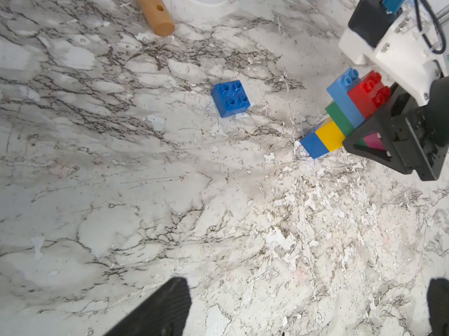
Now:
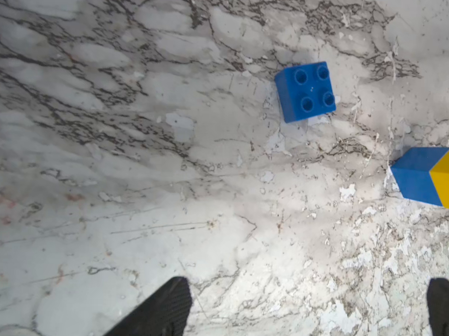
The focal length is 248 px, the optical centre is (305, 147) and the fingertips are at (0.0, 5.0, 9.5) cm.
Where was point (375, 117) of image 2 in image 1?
[280, 113]
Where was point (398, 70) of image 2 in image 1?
[289, 85]
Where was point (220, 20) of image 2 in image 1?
[174, 65]
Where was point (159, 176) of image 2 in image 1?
[147, 150]
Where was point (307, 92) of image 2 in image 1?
[230, 96]
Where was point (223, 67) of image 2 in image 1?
[178, 89]
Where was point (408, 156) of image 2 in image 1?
[307, 134]
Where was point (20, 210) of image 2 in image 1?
[66, 170]
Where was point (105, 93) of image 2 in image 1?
[112, 106]
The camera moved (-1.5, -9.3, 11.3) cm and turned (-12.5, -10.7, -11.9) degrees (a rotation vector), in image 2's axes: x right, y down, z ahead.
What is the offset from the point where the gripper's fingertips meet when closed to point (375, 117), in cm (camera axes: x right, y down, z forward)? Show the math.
In image 1: (280, 113)
Lens distortion: small
With the camera's turn undone = (280, 113) rotated by (12.5, 10.7, 11.9) degrees = (340, 56)
Shift in y = 56 − 117 = -61 px
Pixels from centre = 56 − 147 = -91 px
Depth = (focal length × move down − pixels from centre × move ahead) ÷ shift = (248 × (-9.3) − (-91) × 11.3) ÷ (-61) = (-2306.4 − (-1028.3)) ÷ (-61) = -1278.1 ÷ (-61) = 21.0 cm
Right of the camera = (x − centre x) × depth ÷ focal length = (375 − 305) × 21.0 ÷ 248 = 5.9 cm
Down from the camera = (y − centre y) × depth ÷ focal length = (117 − 147) × 21.0 ÷ 248 = -2.5 cm
Offset = (right, down, depth) − fingertips = (5.9, -2.5, 21.0) − (0.0, 5.0, 9.5) = (5.9, -7.5, 11.5) cm
If I closed now, would that point be between the fingertips? no
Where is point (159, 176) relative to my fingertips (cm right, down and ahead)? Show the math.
In image 1: (147, 150)
Lens distortion: small
With the camera's turn undone = (147, 150) rotated by (12.5, 10.7, 11.9) degrees = (210, 71)
Shift in y = 71 − 176 = -105 px
Pixels from centre = 71 − 147 = -76 px
Depth = (focal length × move down − pixels from centre × move ahead) ÷ shift = (248 × (-9.3) − (-76) × 11.3) ÷ (-105) = (-2306.4 − (-858.8)) ÷ (-105) = -1447.6 ÷ (-105) = 13.8 cm
Right of the camera = (x − centre x) × depth ÷ focal length = (159 − 305) × 13.8 ÷ 248 = -8.1 cm
Down from the camera = (y − centre y) × depth ÷ focal length = (176 − 147) × 13.8 ÷ 248 = 1.6 cm
Offset = (right, down, depth) − fingertips = (-8.1, 1.6, 13.8) − (0.0, 5.0, 9.5) = (-8.1, -3.4, 4.3) cm
If I closed now, would that point be between the fingertips? no
